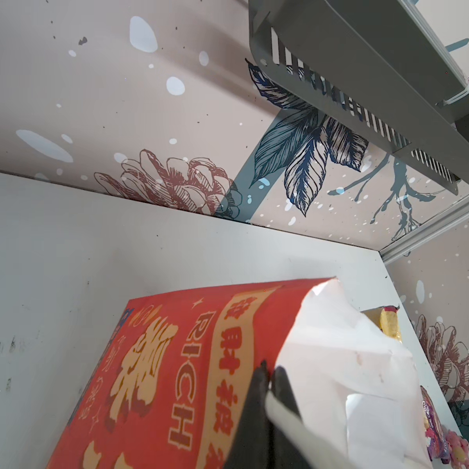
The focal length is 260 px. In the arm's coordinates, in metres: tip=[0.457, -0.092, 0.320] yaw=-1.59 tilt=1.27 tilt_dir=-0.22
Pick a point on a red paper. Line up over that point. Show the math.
Red paper: pixel (177, 365)
Where the gripper would land: (102, 455)
Error right in the picture ≈ -0.016 m (measured in the arm's xy plane; from this camera angle, the point appears right of the landing spot)
Error up in the picture ≈ 0.017 m
Picture right, in the arm's axes = (cos(yaw), sin(yaw)) = (cos(-1.59), sin(-1.59)) = (-0.019, -1.000)
Picture up, in the arm's axes = (-sin(yaw), cos(yaw)) = (1.000, -0.019)
Move = error right × picture right + error up × picture up = -0.016 × (-0.019, -1.000) + 0.017 × (1.000, -0.019) = (0.017, 0.016) m
Target = tip + move = (0.457, -0.092) + (0.017, 0.016) = (0.474, -0.076) m
Length of the move = √(0.017² + 0.016²) = 0.023 m
Already lined up (within 0.02 m)? 0.023 ≥ 0.02, so no
